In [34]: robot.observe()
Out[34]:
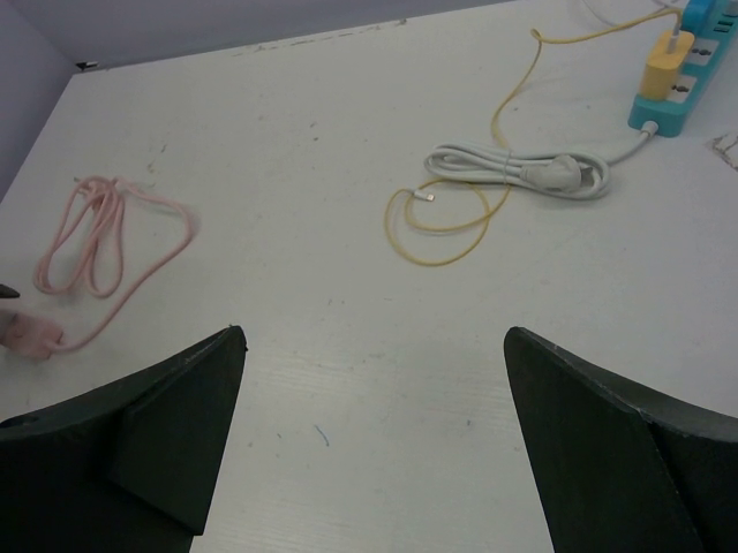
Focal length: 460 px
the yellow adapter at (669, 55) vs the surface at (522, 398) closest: surface at (522, 398)
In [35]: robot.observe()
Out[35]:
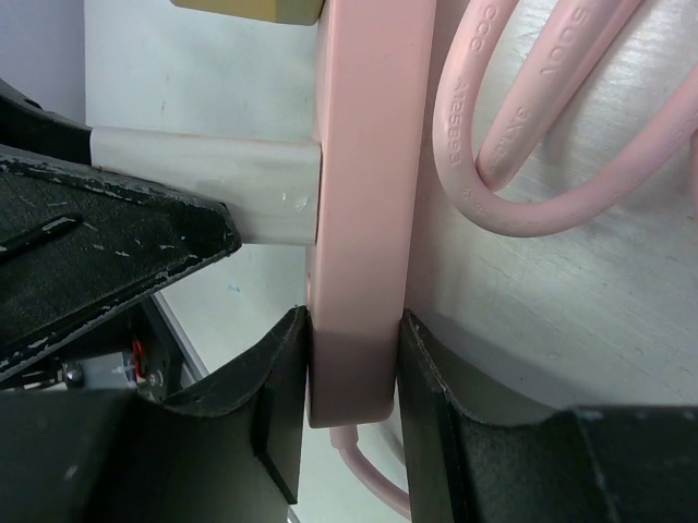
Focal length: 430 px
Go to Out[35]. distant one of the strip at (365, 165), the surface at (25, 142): surface at (25, 142)
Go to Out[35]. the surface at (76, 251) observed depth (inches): 3.9
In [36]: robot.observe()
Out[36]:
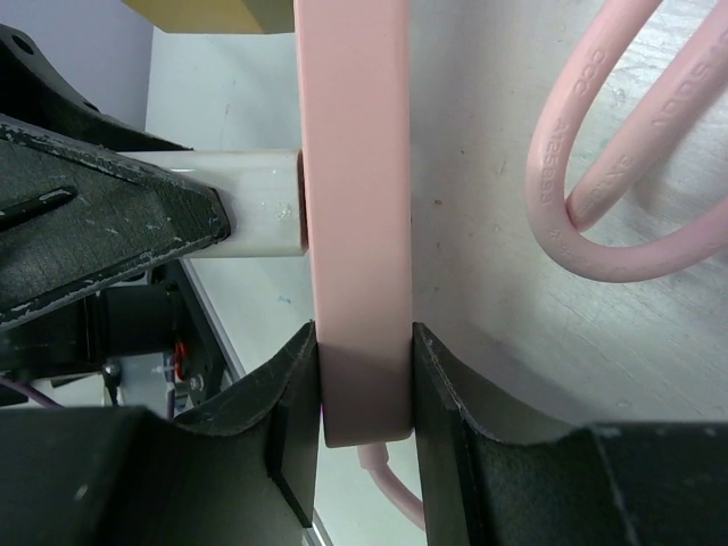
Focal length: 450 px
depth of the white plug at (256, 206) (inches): 4.6
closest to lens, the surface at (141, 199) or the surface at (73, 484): surface at (73, 484)
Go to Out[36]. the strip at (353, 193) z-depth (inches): 4.4
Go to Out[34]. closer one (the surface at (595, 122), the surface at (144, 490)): surface at (144, 490)
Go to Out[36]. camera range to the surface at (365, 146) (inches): 4.3
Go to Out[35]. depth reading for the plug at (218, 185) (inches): 4.4
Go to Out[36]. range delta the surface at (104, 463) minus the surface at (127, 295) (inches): -13.2
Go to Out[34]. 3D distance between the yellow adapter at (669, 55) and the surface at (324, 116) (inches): 15.1
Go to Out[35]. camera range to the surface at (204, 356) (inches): 12.2
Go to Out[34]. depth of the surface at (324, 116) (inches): 23.4
